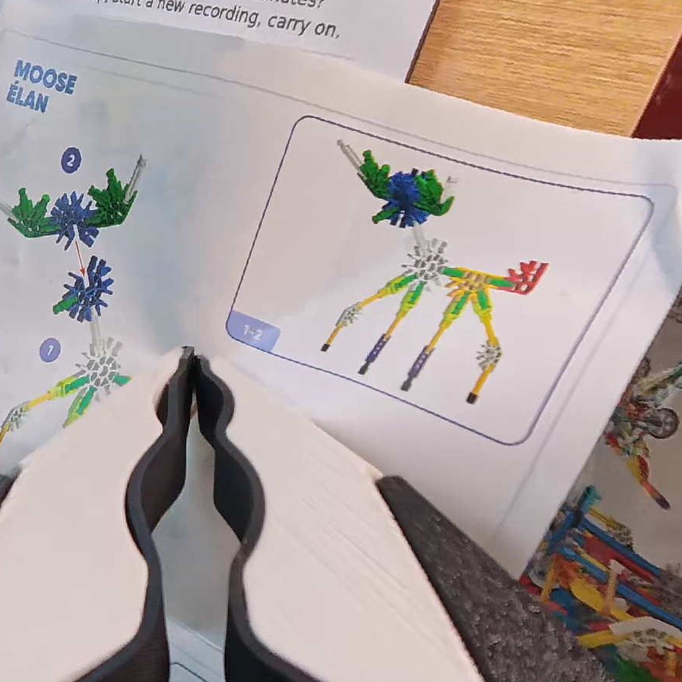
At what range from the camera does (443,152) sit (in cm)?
13.8

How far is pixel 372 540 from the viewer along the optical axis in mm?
85

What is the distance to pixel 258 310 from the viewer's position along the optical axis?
0.452 ft

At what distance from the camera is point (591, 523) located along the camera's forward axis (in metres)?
0.24

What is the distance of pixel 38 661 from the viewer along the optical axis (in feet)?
0.19

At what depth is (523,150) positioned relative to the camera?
13.5 cm

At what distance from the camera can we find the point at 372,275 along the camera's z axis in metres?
0.14
